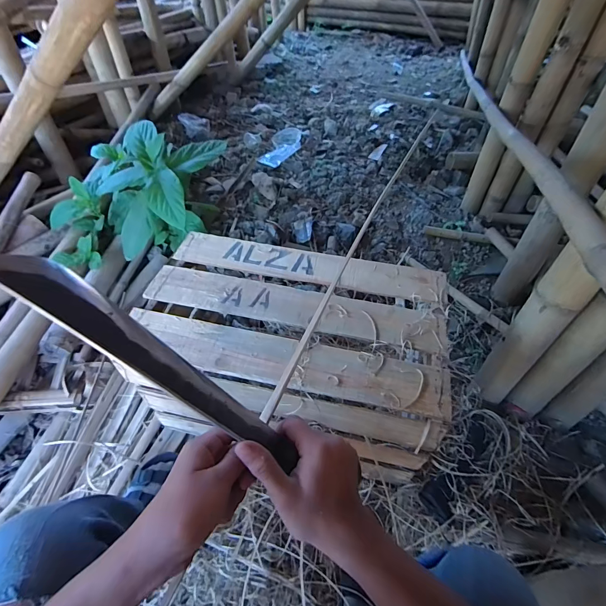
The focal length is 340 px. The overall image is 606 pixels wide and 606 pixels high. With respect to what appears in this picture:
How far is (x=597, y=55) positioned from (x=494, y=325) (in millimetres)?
881

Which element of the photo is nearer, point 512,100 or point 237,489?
point 237,489

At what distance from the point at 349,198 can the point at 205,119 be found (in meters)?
1.023

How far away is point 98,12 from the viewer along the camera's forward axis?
59.8 centimetres

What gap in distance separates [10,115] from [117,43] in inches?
38.31

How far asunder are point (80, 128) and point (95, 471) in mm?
1580

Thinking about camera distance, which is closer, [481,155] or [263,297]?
[263,297]

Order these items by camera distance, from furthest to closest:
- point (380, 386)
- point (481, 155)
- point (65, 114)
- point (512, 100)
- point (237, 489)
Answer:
point (65, 114)
point (481, 155)
point (512, 100)
point (380, 386)
point (237, 489)

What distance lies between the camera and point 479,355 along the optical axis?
1.027 meters

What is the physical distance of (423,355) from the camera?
595 millimetres

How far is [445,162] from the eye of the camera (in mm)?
1710

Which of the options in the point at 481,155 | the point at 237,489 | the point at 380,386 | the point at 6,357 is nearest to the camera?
the point at 237,489

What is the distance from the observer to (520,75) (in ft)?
3.757

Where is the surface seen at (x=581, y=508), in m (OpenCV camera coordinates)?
(0.589, 0.433, 0.717)

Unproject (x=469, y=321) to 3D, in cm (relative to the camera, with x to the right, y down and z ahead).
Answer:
(55.9, 6.1, 113.9)

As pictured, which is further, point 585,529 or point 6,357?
point 6,357

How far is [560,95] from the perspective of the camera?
3.699ft

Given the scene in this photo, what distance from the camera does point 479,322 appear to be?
1.111 m

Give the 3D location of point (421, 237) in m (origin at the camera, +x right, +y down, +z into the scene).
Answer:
(0.489, -0.268, 1.400)

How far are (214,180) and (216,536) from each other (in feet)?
4.769

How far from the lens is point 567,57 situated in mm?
1060

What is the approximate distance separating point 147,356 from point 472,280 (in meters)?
1.270

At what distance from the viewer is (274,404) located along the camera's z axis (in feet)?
1.096
